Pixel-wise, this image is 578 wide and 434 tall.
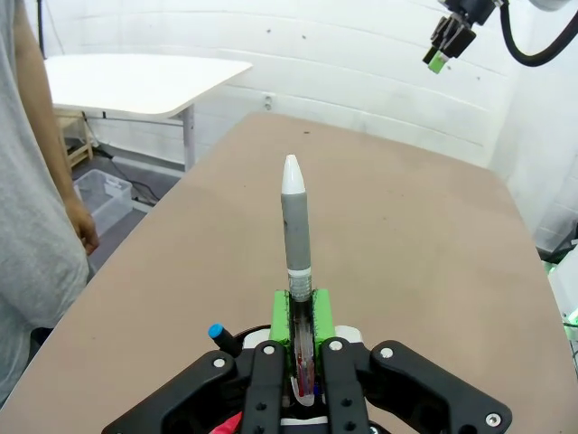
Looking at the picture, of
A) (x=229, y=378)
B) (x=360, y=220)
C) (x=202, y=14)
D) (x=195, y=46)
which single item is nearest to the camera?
(x=229, y=378)

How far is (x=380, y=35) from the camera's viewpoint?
132.5cm

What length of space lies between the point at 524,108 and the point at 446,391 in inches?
68.11

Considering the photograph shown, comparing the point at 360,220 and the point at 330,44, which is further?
the point at 330,44

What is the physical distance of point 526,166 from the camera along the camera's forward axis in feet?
4.640

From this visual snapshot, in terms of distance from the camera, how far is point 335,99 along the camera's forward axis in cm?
158.5

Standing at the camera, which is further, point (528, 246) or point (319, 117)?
point (319, 117)

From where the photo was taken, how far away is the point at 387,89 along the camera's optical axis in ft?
4.841

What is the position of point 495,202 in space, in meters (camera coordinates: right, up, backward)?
(0.396, 0.036, -0.538)

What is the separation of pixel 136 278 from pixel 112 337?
76 mm

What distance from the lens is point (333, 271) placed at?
0.365 meters

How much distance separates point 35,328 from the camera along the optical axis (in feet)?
1.140

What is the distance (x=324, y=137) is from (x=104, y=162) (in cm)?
205.9

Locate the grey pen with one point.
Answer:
[297,227]

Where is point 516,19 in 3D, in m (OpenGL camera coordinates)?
(1.038, 0.917, -1.015)

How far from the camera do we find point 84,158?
2.098 metres

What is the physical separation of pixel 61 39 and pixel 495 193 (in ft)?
8.774

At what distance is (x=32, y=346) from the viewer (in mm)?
343
